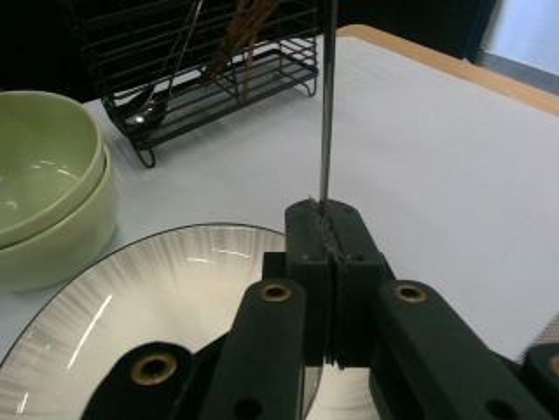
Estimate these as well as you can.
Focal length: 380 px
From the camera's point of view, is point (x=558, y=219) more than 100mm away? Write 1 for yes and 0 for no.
1
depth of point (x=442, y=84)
Estimated at 418mm.
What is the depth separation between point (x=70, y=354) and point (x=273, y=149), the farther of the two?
My estimate is 149mm.
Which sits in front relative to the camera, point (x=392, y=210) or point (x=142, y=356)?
The closer one is point (x=142, y=356).
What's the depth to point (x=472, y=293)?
Roughly 232mm from the viewpoint.
